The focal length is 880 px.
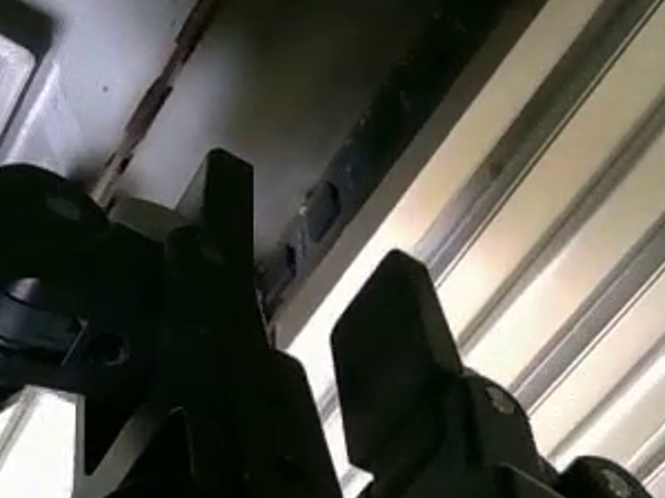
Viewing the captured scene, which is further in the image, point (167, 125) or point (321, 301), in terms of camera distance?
point (321, 301)

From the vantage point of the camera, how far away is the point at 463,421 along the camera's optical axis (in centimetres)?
11.2

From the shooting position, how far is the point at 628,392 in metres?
0.211

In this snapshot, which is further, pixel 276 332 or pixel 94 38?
pixel 276 332

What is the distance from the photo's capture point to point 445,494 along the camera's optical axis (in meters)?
0.105

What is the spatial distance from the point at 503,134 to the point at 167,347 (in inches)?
3.94

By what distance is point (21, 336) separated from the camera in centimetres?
9.6

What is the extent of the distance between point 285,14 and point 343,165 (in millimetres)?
30

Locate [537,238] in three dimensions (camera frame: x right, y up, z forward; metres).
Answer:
(0.043, 0.002, 0.190)

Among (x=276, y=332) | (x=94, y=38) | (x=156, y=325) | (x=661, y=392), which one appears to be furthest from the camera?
(x=661, y=392)

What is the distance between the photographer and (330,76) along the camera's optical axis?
0.162 metres

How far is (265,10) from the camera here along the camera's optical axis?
0.511 feet

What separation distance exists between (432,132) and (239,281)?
7.7cm

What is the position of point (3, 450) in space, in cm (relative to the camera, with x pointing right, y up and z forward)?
(-8.1, -4.9, 20.9)

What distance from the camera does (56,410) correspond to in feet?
0.667

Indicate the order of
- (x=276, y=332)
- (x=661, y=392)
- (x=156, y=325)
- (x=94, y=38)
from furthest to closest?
(x=661, y=392)
(x=276, y=332)
(x=94, y=38)
(x=156, y=325)

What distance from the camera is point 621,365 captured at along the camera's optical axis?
0.207 metres

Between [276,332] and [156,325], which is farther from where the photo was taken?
[276,332]

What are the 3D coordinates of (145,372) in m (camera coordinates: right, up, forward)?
(-0.023, -0.015, 0.106)

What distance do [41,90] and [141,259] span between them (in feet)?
0.217

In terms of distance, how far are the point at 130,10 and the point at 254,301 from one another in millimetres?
73

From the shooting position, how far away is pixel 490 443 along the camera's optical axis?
10.8cm

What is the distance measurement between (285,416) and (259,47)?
89mm
